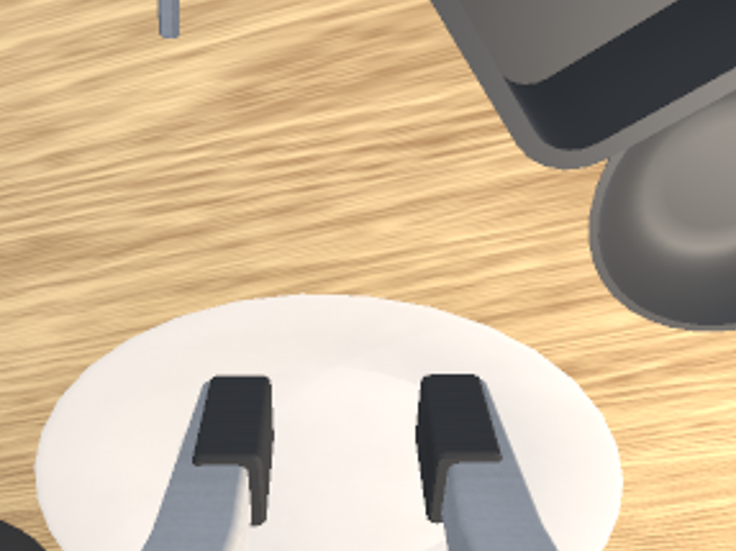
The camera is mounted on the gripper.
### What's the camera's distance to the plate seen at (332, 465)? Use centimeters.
Approximately 29 cm

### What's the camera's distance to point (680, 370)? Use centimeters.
Approximately 26 cm

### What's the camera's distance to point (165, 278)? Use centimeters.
Approximately 23 cm

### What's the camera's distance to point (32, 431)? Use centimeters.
Approximately 28 cm

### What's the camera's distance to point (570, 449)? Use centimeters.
Approximately 27 cm

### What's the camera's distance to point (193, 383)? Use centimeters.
Approximately 25 cm

